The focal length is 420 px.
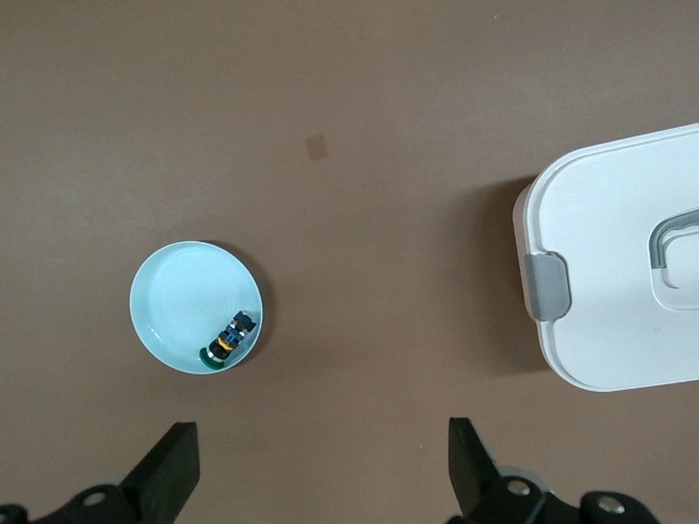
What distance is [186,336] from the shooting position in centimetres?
59.4

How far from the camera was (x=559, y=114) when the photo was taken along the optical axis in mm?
512

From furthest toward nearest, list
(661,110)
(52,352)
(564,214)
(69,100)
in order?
(52,352)
(69,100)
(661,110)
(564,214)

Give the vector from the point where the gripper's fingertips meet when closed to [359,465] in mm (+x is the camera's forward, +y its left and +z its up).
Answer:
(441, -20, -224)

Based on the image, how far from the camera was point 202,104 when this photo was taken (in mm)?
543

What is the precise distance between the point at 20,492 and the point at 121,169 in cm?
53.3

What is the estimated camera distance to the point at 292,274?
22.41 inches

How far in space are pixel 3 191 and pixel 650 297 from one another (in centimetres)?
79.6

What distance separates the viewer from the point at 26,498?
0.66 metres

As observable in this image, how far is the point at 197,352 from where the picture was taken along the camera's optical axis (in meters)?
0.59

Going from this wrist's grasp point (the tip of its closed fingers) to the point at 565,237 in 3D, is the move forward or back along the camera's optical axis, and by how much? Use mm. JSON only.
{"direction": "forward", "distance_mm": 221}

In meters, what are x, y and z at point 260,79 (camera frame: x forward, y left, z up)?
(0.533, 0.117, 0.237)

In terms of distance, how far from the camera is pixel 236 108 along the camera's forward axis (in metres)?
0.54

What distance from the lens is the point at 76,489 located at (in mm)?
648

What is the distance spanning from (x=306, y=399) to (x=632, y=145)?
48.5 cm

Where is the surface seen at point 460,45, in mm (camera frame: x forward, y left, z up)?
(509, -130, 268)

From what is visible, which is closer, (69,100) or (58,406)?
(69,100)

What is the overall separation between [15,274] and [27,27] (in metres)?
0.33

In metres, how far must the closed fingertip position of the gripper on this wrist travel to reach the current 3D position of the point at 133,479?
0.07

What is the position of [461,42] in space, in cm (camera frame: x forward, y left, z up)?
(50.8, -13.1, 27.2)

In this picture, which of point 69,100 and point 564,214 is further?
point 69,100

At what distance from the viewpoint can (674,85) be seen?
1.632 feet

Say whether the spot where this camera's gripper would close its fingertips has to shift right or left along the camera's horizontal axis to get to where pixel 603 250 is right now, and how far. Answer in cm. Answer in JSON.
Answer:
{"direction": "right", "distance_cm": 24.0}

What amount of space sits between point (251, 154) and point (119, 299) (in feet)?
0.92

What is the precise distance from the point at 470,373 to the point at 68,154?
24.41 inches

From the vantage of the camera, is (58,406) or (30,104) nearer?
(30,104)

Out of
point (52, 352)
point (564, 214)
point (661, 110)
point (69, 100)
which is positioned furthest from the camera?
point (52, 352)
